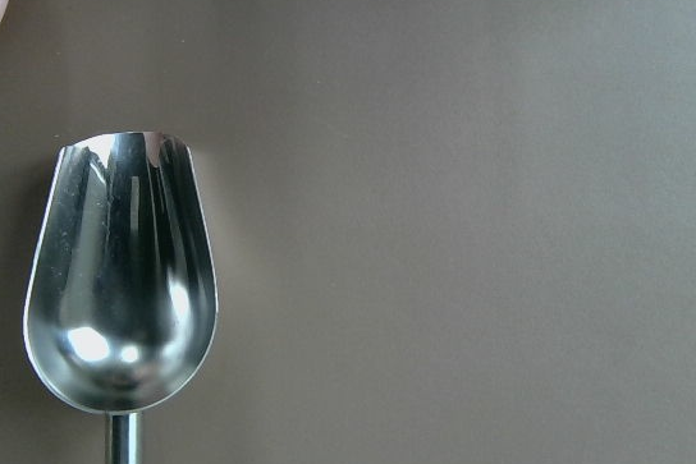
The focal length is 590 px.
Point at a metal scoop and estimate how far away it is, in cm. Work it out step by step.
Location: (120, 304)
Edge pixels: (26, 306), (211, 342)
Apparent span = √((211 − 26)² + (342 − 306)²) = 188 px
True span ≈ 9.7 cm
Distance from the camera = focal length × true span / apparent span = 590 × 9.7 / 188 = 30.4 cm
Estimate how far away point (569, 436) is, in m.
0.331
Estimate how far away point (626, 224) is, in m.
0.331
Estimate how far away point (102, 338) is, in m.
0.313
